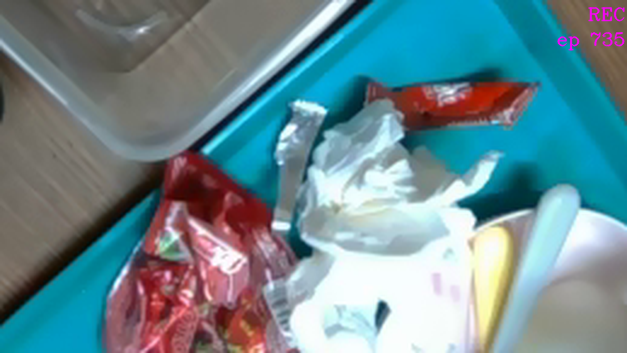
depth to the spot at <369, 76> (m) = 0.369
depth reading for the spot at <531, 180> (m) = 0.411
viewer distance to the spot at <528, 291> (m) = 0.397
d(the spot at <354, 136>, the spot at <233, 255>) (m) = 0.073
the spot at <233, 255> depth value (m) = 0.329
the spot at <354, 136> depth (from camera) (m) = 0.344
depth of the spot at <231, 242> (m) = 0.327
